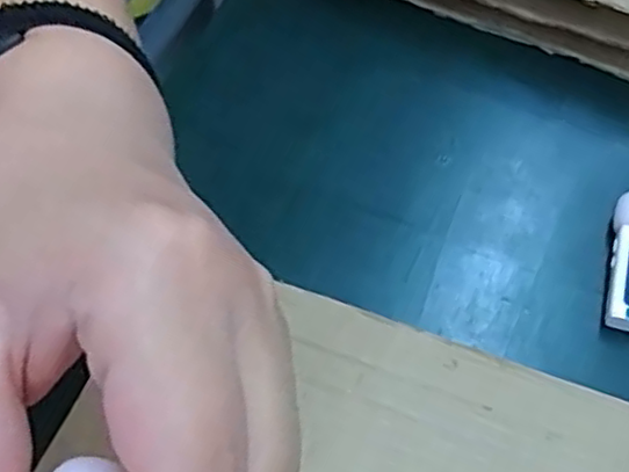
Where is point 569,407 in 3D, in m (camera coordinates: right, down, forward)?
(0.093, 0.063, 0.266)

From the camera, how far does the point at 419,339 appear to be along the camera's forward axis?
28.3 centimetres

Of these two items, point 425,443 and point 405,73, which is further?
point 405,73

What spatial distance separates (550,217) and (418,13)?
14.0 centimetres

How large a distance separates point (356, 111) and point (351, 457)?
17.6 cm

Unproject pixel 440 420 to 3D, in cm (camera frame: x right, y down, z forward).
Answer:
(4.6, 6.6, 26.9)

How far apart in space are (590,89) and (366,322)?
0.623ft

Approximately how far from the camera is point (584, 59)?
37.5 centimetres

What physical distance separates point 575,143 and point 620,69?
0.05 meters

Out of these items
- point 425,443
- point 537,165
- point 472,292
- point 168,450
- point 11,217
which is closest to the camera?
point 168,450

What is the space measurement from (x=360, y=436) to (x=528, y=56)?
22.8 cm

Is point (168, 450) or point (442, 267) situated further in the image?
point (442, 267)

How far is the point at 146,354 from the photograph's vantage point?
13.3 centimetres

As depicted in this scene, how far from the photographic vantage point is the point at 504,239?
332 millimetres

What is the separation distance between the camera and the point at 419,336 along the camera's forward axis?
0.931 ft

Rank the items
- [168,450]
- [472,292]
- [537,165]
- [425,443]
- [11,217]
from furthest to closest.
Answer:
[537,165], [472,292], [425,443], [11,217], [168,450]

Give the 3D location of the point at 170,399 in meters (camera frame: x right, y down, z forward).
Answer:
(-0.023, 0.027, 0.130)

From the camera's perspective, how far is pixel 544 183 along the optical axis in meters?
0.35

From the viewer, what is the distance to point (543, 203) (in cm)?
34.2

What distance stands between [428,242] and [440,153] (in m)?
0.05

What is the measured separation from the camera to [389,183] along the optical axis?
34.7 cm

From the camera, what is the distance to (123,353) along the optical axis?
0.437 ft

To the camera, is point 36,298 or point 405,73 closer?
point 36,298
